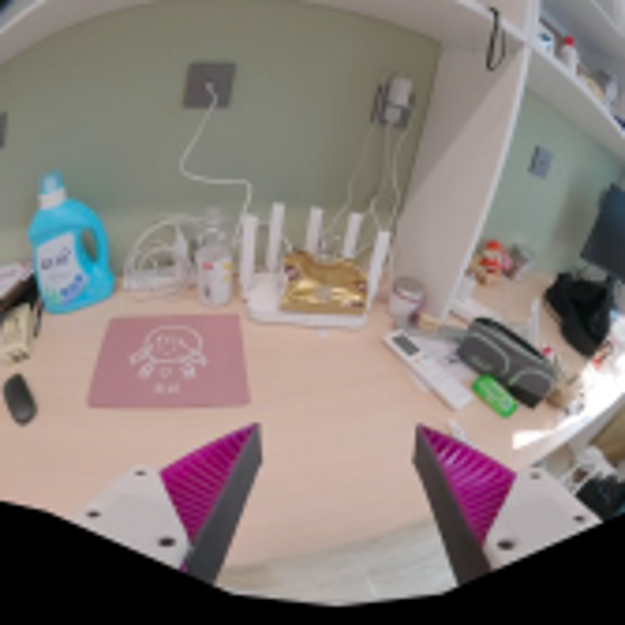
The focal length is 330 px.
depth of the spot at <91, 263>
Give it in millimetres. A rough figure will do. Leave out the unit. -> 548
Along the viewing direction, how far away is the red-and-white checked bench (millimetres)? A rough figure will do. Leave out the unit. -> no red-and-white checked bench visible
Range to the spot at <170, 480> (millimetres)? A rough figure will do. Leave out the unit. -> 100
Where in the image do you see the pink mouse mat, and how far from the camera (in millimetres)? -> <174, 361>, 495mm
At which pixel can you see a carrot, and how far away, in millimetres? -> not in this picture
